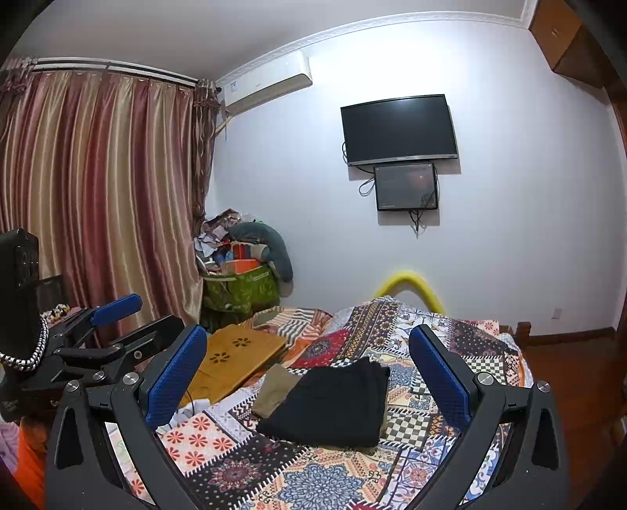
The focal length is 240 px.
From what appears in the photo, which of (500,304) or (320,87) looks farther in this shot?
(320,87)

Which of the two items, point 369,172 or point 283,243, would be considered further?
point 283,243

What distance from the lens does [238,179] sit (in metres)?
2.069

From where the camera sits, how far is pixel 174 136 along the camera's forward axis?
1.683m

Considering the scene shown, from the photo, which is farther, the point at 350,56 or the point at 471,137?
the point at 350,56

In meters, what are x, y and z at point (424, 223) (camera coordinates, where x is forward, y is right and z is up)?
(1.417, 0.765, 0.240)

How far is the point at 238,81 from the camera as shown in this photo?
1.732m

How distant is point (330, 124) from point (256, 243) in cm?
106.7

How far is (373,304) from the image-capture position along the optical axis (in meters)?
0.937

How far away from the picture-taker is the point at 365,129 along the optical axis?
1406 millimetres

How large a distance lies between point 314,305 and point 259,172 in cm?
121.2

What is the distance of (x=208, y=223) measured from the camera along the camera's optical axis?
6.698ft

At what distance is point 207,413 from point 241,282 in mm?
1236

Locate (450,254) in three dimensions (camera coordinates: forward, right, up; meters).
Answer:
(1.368, 0.928, 0.044)

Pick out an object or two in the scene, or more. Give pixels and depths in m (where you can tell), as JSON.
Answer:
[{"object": "wooden lap tray", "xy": [235, 361], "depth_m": 0.821}, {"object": "patchwork quilt", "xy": [325, 482]}]

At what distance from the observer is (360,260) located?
5.509 feet

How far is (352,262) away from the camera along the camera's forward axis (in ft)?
5.623

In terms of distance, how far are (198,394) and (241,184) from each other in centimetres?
182.3
